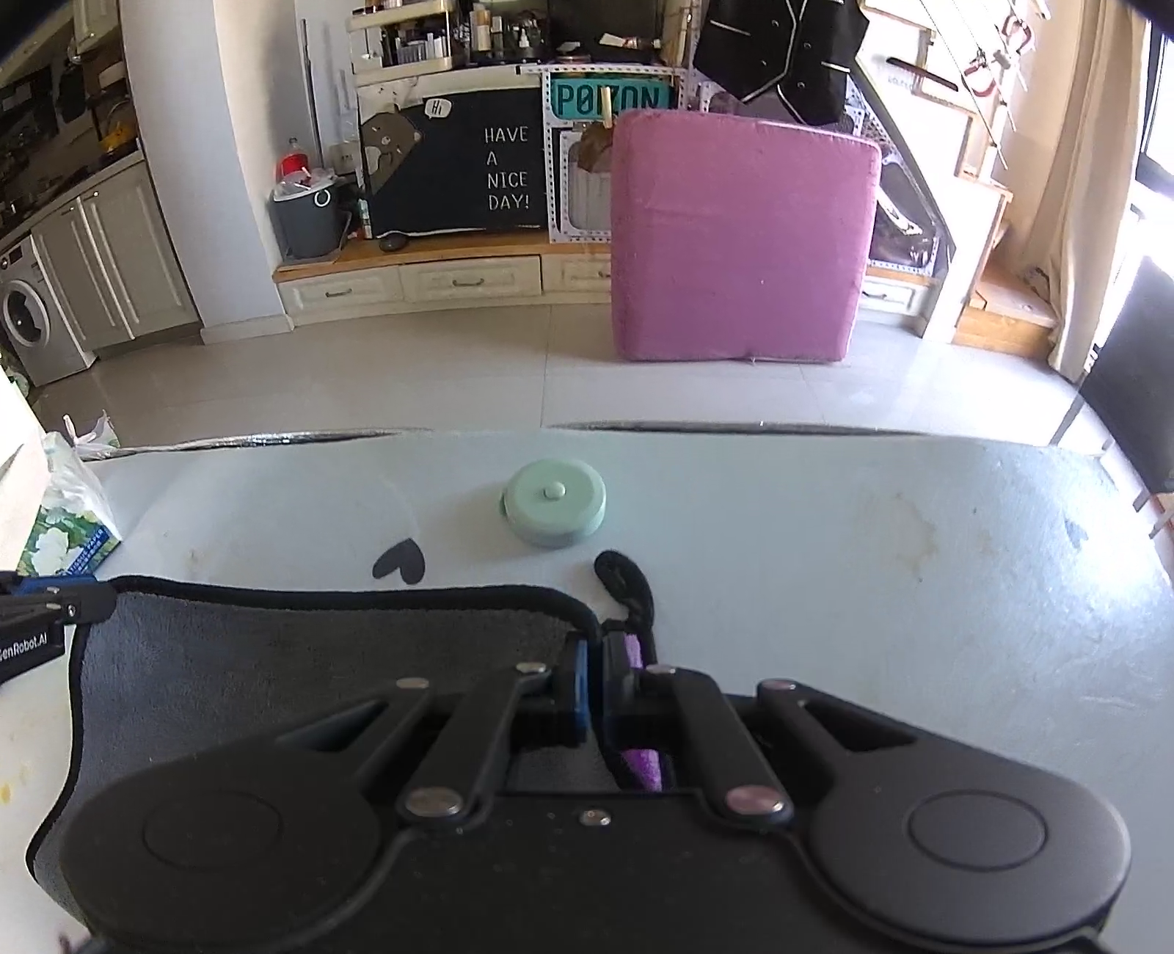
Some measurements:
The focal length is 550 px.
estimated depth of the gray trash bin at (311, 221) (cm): 151.1
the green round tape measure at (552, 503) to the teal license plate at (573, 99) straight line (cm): 149.9
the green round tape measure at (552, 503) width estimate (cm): 5.1
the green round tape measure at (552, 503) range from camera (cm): 26.4
